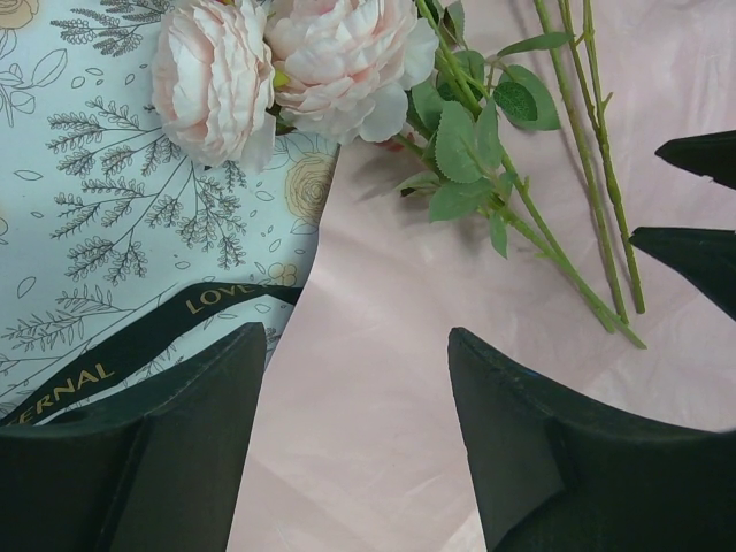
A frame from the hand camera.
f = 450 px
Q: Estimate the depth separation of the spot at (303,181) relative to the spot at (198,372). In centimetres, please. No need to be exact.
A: 15
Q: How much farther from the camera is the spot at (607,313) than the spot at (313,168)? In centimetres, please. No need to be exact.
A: 12
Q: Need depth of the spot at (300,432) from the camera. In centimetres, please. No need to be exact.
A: 28
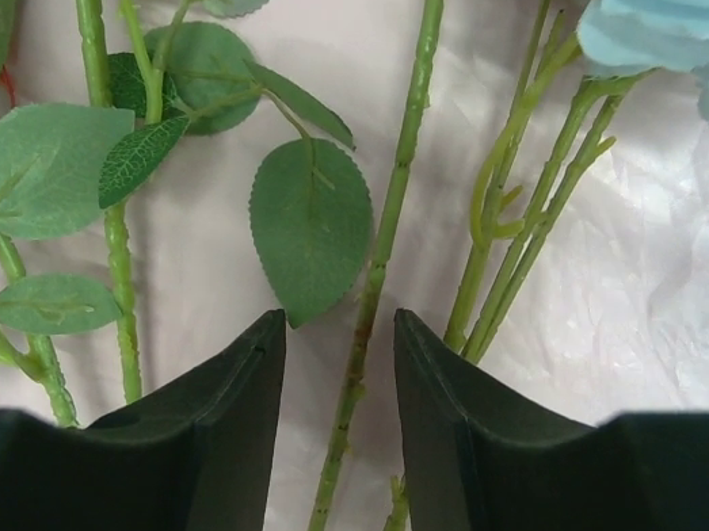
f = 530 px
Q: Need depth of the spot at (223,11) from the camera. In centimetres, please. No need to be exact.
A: 15
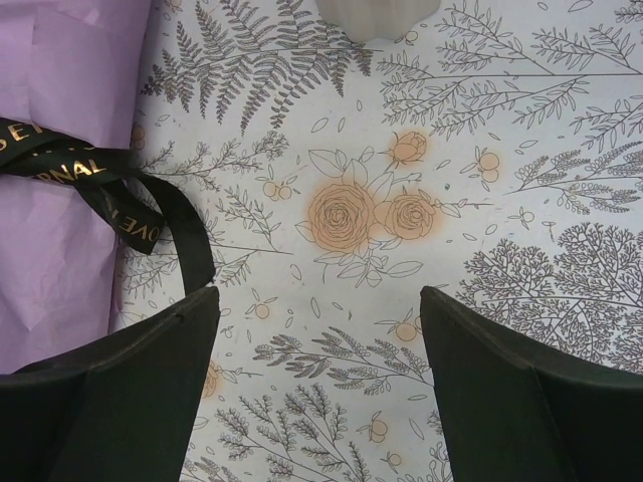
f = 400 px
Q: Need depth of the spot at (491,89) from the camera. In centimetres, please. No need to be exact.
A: 22
